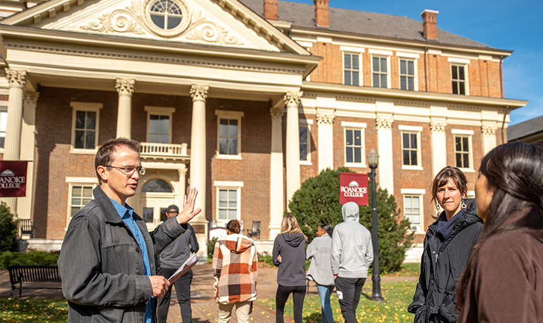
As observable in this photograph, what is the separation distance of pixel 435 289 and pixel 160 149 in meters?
21.6

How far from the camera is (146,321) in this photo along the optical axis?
3295 mm

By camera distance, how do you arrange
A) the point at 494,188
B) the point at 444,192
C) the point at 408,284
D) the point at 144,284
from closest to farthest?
1. the point at 494,188
2. the point at 144,284
3. the point at 444,192
4. the point at 408,284

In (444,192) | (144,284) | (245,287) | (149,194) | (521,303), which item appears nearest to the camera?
(521,303)

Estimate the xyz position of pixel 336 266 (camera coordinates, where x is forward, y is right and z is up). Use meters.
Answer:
(7.70, 1.09, -1.77)

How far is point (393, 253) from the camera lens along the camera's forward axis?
63.7ft

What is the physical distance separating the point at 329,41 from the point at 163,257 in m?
23.3

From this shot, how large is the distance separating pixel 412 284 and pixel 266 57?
42.8 feet

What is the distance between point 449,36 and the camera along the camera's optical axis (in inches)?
1293

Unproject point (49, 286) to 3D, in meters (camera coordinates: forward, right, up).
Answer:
(14.27, -6.93, -3.90)

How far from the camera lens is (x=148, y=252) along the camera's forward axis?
3404mm

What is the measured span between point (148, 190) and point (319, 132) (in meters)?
10.5

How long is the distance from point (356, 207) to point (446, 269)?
4.36m

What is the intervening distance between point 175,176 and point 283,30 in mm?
11263

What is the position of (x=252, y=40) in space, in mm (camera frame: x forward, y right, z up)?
(23625, -963, 6254)

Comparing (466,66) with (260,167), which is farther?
(466,66)

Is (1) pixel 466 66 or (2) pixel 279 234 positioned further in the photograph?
(1) pixel 466 66

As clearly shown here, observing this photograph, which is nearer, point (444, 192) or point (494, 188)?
point (494, 188)

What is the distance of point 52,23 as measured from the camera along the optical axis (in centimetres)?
2131

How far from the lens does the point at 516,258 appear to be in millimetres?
1919

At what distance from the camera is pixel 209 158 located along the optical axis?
25688 mm

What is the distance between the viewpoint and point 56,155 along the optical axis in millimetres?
23906

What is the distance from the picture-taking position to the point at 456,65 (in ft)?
103
